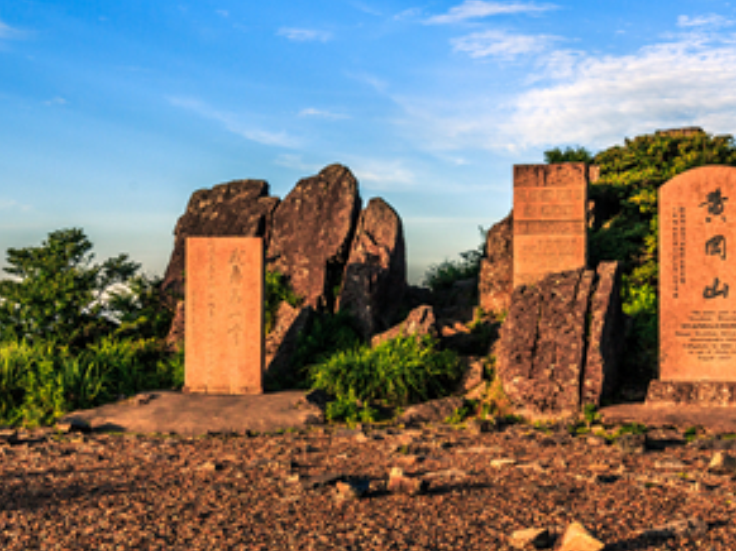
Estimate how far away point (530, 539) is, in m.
4.77
